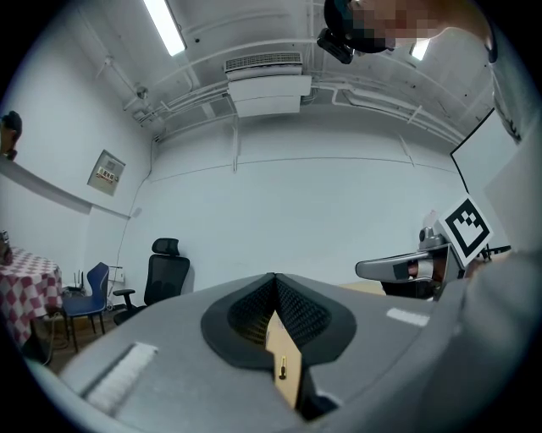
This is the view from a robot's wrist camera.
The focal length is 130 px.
depth from camera for point [212, 106]
In metres, please.
Answer:
1.50m
depth from camera for point [245, 147]
In metres, please.
Answer:
1.52m
depth from camera for point [323, 205]
In metres, please.
Answer:
1.21m
